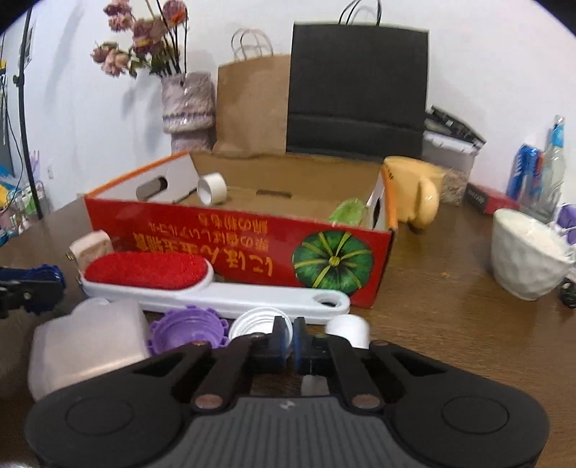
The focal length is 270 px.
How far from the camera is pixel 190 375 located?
70mm

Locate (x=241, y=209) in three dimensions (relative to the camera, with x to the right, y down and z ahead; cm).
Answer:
(-7.0, -7.4, 38.3)

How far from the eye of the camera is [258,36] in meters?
0.474

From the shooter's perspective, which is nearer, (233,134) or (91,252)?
(91,252)

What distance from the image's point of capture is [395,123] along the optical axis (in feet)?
1.312

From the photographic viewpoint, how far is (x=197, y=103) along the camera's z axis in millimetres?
529

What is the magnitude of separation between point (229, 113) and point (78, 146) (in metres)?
0.933

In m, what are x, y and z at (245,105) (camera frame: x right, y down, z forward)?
(-0.098, -0.346, 0.523)

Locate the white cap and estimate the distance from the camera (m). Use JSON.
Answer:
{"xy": [257, 322], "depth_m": 0.165}

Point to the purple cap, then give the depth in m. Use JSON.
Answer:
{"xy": [187, 329], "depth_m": 0.162}

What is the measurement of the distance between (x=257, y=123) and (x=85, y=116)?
0.910 meters

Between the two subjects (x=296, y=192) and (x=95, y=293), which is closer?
(x=95, y=293)

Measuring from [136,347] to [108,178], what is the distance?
3.631ft

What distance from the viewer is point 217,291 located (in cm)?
19.5

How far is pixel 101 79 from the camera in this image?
660 mm

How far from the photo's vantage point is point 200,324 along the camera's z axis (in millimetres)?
166

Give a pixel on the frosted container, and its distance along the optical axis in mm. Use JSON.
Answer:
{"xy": [86, 345], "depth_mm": 119}

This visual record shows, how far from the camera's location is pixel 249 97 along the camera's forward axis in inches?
20.16

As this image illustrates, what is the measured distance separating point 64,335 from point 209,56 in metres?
0.721

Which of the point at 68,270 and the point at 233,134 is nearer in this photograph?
the point at 68,270
